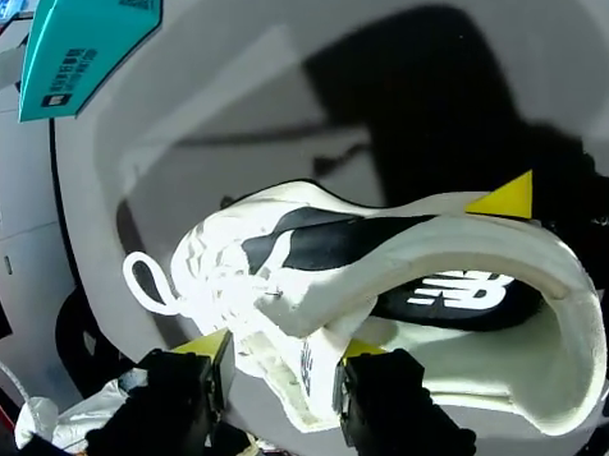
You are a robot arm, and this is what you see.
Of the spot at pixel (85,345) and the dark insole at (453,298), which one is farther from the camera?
the spot at pixel (85,345)

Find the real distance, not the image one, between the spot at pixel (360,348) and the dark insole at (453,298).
2.5 in

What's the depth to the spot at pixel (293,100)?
7.1 in

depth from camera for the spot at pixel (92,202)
16.0 in

